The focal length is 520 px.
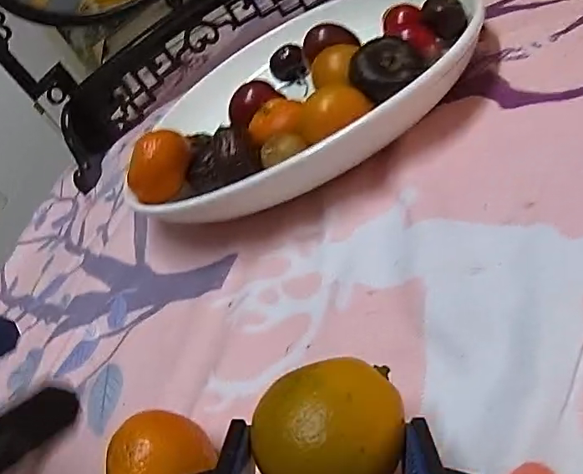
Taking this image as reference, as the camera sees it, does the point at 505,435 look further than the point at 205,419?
No

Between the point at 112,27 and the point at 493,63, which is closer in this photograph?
the point at 493,63

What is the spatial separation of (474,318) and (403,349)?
0.026 meters

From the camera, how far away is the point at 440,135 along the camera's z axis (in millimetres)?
237

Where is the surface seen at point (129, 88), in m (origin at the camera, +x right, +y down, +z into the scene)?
(-0.190, -0.177, 0.565)

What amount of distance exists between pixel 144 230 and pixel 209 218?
11.4cm

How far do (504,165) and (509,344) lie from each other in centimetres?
8.8

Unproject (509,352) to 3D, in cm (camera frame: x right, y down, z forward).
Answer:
(6.5, 3.3, 13.9)

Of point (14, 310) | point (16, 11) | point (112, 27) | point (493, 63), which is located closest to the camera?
point (493, 63)

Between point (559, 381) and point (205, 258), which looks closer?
point (559, 381)

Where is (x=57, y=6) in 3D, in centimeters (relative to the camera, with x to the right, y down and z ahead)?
(-26.0, -26.1, 48.7)

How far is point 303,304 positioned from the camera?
207mm

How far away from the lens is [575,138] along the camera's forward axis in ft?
0.606

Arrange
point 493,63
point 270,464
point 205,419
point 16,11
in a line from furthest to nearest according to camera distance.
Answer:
point 16,11 > point 493,63 > point 205,419 > point 270,464

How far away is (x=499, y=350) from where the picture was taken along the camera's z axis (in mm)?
142

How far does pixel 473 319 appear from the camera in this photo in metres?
0.156

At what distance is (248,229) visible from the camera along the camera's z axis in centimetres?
27.1

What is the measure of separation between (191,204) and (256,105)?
0.295ft

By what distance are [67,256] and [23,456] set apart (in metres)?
0.339

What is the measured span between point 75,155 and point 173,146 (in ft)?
1.064

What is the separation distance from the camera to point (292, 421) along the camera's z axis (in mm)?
108

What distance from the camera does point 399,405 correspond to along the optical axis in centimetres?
11.5

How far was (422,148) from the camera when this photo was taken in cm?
23.7
